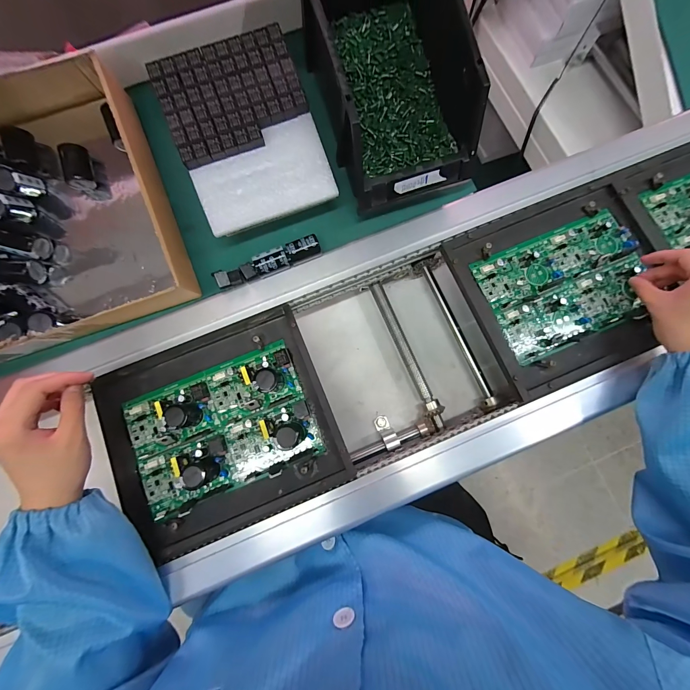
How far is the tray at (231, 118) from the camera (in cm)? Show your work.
Opposite edges: (212, 42), (273, 220)
True size ≈ 21.4 cm
Size in pixels = √((273 − 212)² + (220 − 42)²) = 188 px
Focal length ≈ 310 px
Distance from the camera = focal length × true size ÷ size in pixels = 310 × 21.4 ÷ 188 = 35.3 cm
